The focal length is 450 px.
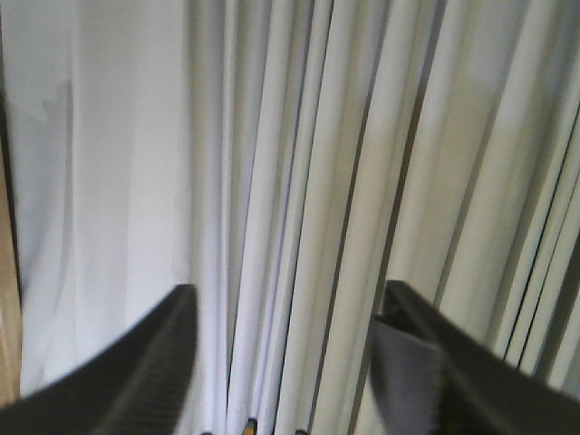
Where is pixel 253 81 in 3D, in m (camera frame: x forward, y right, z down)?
(0.993, -0.086, -0.270)

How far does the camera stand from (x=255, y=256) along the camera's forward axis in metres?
1.103

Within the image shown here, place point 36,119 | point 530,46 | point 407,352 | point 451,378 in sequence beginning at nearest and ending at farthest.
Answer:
point 451,378
point 407,352
point 530,46
point 36,119

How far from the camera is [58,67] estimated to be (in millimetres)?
1002

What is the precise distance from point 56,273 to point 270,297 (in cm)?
52.8

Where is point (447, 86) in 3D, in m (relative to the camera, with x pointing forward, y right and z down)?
(0.899, 0.307, -0.232)

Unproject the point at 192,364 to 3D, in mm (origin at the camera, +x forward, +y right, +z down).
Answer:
(122, -27, 44)

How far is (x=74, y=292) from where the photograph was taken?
3.381 ft

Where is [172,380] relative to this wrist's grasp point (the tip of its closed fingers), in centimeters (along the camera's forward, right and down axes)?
(-1.7, -2.7, 1.0)

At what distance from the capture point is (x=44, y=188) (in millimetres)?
1072

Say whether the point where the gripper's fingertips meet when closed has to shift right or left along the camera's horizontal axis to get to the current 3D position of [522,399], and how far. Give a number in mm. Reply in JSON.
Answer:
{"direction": "right", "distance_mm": 34}

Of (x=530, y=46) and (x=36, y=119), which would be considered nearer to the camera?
(x=530, y=46)

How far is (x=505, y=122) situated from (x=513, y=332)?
487 mm

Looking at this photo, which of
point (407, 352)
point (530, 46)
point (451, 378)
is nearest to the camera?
point (451, 378)

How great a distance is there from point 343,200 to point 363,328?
347 mm

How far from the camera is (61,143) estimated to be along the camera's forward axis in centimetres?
104.6

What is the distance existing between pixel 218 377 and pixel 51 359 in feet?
1.368

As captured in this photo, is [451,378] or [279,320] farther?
[279,320]

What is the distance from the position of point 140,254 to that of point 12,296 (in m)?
0.325

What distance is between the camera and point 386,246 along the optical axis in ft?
3.564

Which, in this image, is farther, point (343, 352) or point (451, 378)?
point (343, 352)

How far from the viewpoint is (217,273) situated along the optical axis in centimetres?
113.1

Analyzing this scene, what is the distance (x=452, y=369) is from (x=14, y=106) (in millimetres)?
1164

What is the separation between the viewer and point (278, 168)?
3.446 feet

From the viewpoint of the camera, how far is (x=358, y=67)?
952 mm

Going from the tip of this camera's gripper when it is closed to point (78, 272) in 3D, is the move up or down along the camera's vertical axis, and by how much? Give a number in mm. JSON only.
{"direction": "down", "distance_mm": 125}

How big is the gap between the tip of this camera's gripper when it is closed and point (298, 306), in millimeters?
1022
